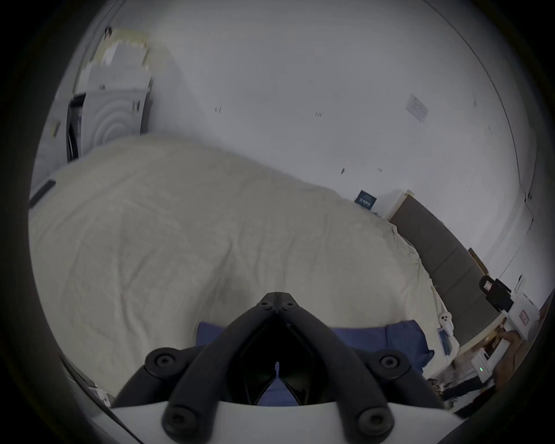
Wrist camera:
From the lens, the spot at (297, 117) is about 0.92 metres away.
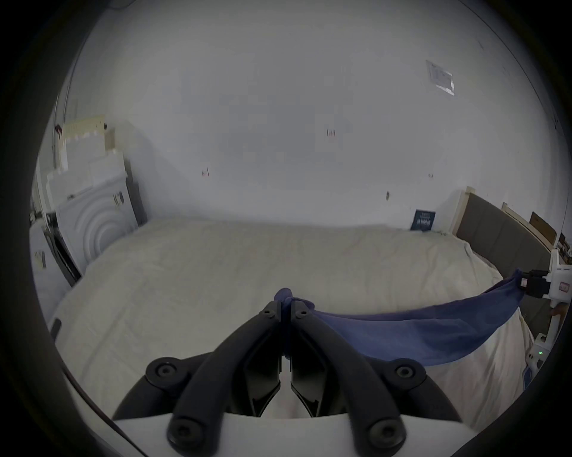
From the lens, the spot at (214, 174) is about 0.82 metres away.
